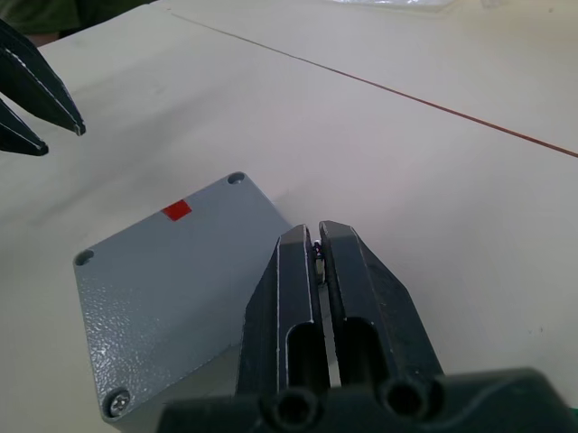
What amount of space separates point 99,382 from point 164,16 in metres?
0.534

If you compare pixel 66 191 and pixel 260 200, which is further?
pixel 66 191

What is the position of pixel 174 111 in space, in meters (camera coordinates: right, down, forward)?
(-0.099, -0.089, 0.308)

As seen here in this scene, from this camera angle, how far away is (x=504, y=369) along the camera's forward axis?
12.5 centimetres

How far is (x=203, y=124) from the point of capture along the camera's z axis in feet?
0.939

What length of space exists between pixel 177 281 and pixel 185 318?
0.014 meters

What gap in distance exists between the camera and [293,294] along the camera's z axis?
7.1 centimetres

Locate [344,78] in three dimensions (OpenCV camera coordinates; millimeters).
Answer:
(46, -111, 292)

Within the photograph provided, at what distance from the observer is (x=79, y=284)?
0.381 feet

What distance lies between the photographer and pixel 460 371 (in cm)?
12.6

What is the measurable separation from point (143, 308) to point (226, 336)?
2.9 centimetres

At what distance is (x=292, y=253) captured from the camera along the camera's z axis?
0.087m

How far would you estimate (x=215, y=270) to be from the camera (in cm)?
11.3

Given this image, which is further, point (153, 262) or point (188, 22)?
point (188, 22)

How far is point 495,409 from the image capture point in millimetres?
45

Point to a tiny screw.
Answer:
[318,261]

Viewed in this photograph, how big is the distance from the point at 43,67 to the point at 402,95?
222mm

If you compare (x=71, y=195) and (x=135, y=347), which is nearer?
(x=135, y=347)
